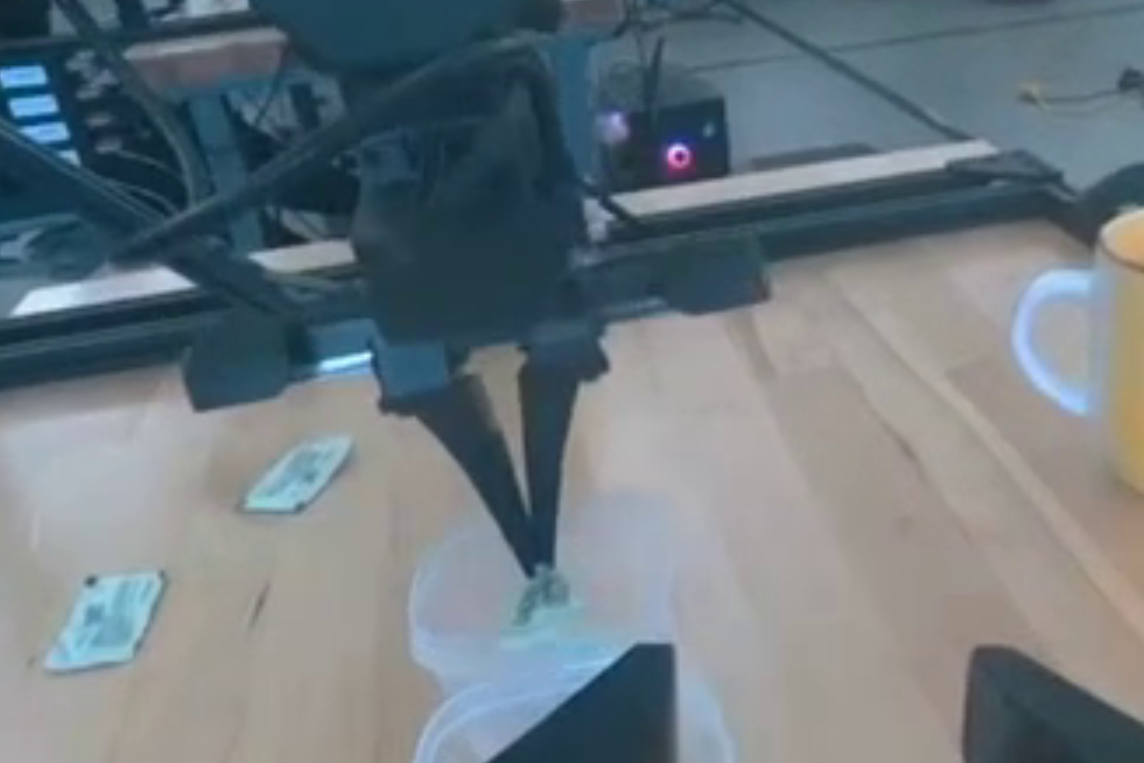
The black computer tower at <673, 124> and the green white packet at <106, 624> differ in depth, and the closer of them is the green white packet.
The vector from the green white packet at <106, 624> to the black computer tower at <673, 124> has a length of 3198 millimeters.
